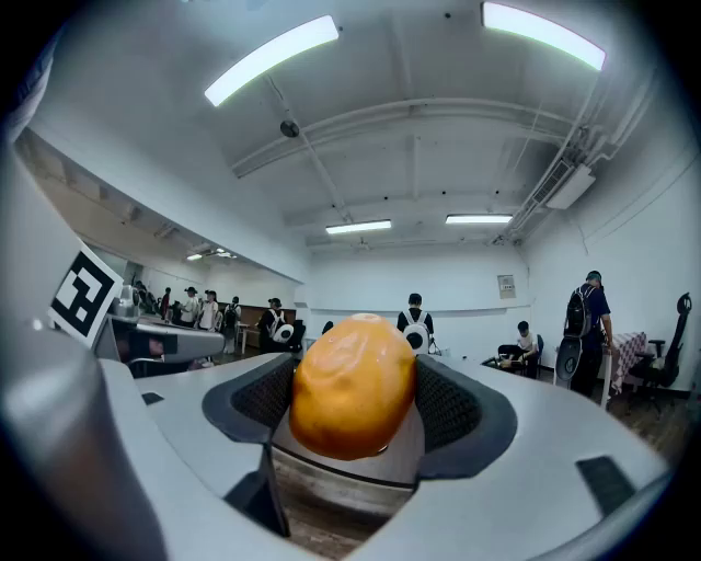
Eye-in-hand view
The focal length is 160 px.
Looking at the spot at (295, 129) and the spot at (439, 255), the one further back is the spot at (439, 255).
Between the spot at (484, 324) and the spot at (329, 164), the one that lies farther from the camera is the spot at (484, 324).
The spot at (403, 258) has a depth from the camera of 4.48m.
